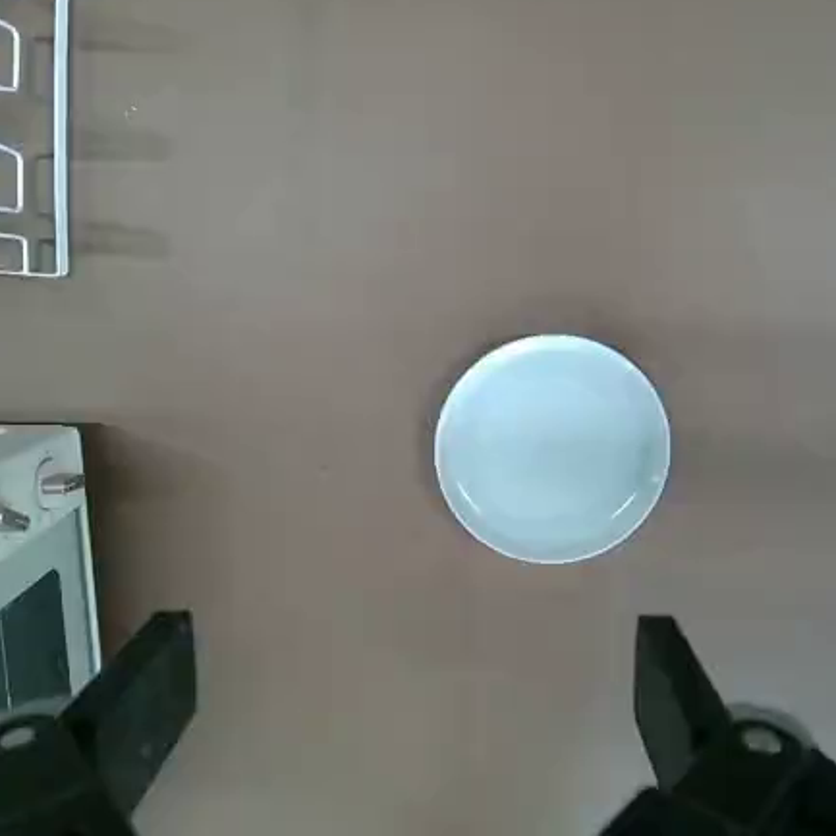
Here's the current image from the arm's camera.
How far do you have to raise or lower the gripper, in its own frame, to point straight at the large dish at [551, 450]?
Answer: down 2.3 inches
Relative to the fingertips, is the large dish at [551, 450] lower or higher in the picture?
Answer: higher
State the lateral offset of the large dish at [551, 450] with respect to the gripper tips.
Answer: right 2.9 inches
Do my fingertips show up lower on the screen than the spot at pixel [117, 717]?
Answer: no
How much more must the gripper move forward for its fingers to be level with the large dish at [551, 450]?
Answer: 17.3 inches
